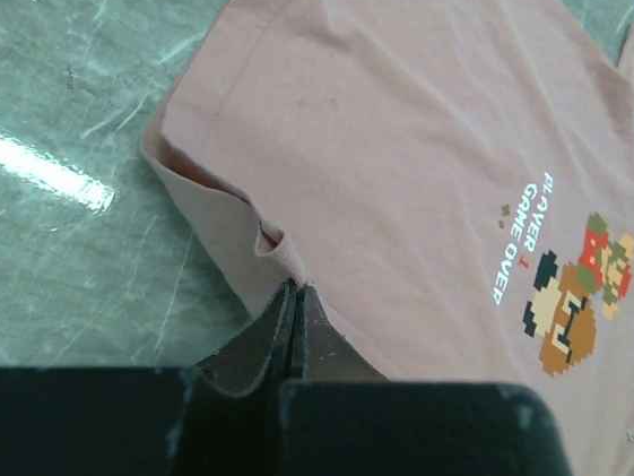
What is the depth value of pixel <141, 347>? 22.6 centimetres
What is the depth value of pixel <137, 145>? 22.9 centimetres
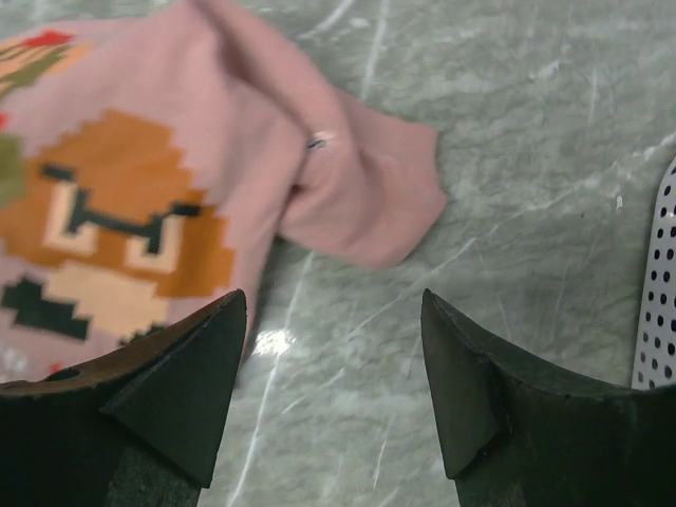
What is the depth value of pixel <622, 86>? 22.4 centimetres
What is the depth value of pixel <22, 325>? 19.3 centimetres
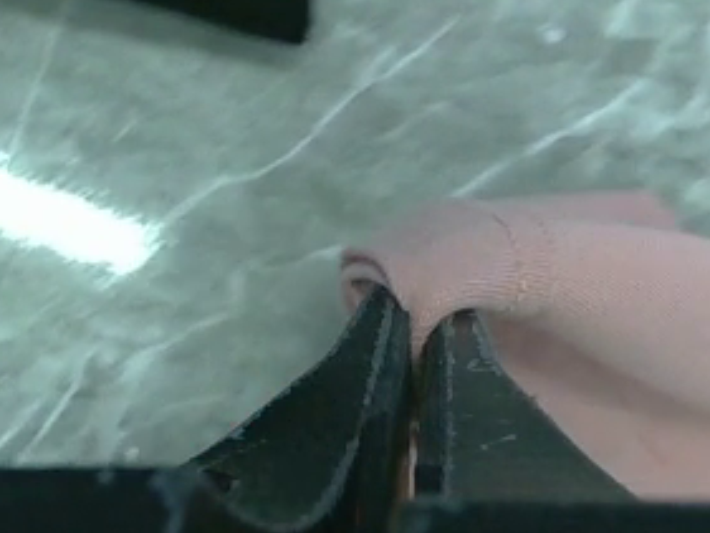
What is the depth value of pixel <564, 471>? 8.0 centimetres
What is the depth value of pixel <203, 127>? 28.3 centimetres
